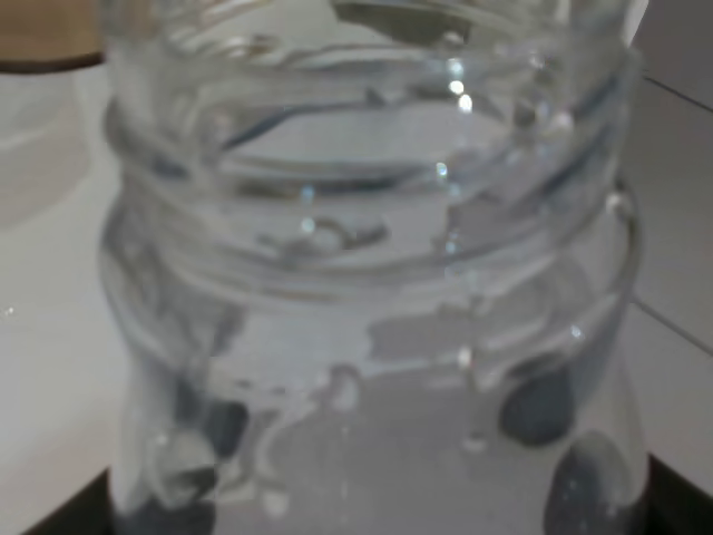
Query: How far away from the viewer does the spot at (x=5, y=318) sit, in centimetres? Answer in JSON.
Result: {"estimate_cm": 27.4}
